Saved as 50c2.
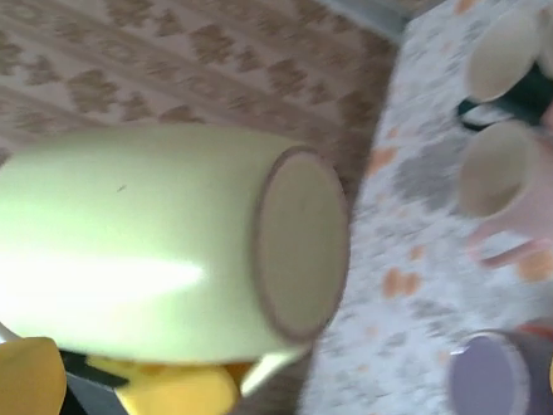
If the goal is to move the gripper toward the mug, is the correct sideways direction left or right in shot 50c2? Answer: left
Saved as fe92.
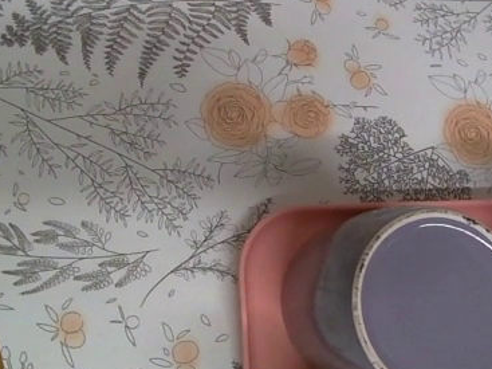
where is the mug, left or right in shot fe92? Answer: right
